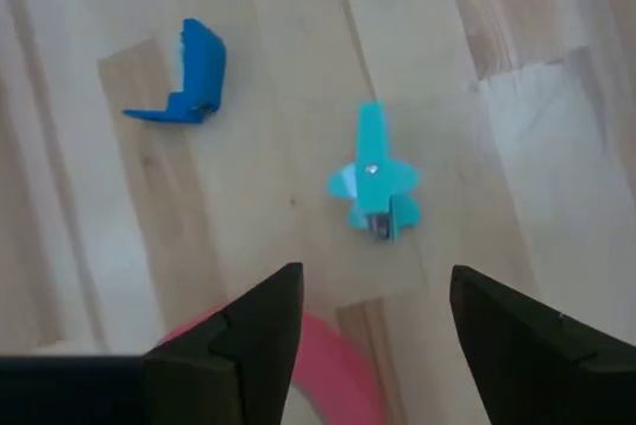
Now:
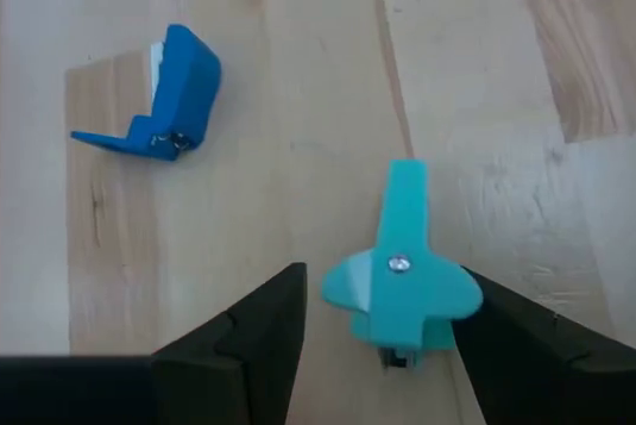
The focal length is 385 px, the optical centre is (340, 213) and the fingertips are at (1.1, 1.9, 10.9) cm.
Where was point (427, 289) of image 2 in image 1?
[389, 181]
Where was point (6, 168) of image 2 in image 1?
[68, 143]
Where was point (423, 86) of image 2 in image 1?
[378, 46]
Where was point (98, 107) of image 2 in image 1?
[132, 88]
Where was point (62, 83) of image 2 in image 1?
[96, 71]
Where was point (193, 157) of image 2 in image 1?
[215, 118]
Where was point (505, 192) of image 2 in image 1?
[440, 118]
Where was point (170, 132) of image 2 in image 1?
[201, 103]
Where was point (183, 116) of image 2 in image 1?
[207, 89]
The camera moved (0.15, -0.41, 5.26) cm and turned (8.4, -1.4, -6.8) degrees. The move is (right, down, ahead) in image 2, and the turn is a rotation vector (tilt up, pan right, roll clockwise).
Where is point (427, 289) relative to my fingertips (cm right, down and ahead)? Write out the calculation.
In image 1: (389, 181)
Lens distortion: small
Without the rotation = (389, 181) rotated by (-8.4, 1.4, 6.8) degrees = (399, 244)
Disparity in y = 244 − 289 = -45 px
Pixels from centre = 244 − 213 = 31 px
Depth = (focal length × move down − pixels from centre × move ahead) / disparity = (385 × (-0.41) − 31 × 5.26) / (-45) = (-157.85 − 163.06) / (-45) = -320.91 / (-45) = 7.1 cm
Right of the camera = (x − centre x) × depth / focal length = (427 − 340) × 7.1 / 385 = 1.6 cm
Down from the camera = (y − centre y) × depth / focal length = (289 − 213) × 7.1 / 385 = 1.4 cm
Offset = (right, down, depth) − fingertips = (1.6, 1.4, 7.1) − (1.1, 1.9, 10.9) = (0.5, -0.5, -3.8) cm
Between the fingers? maybe
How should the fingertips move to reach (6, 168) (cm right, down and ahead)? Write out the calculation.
In image 1: (68, 143)
Lens distortion: small
Without the rotation = (68, 143) rotated by (-8.4, 1.4, 6.8) degrees = (94, 171)
Disparity in x = 94 − 6 = 88 px
Pixels from centre = 94 − 340 = -246 px
Depth = (focal length × move right − pixels from centre × move ahead) / disparity = (385 × 0.15 − (-246) × 5.26) / 88 = (57.75 − (-1293.96)) / 88 = 1351.71 / 88 = 15.4 cm
Right of the camera ≈ -13.6 cm
Down from the camera ≈ -1.8 cm
Offset = (right, down, depth) − fingertips = (-13.6, -1.8, 15.4) − (1.1, 1.9, 10.9) = (-14.7, -3.7, 4.5) cm
Between the fingers? no
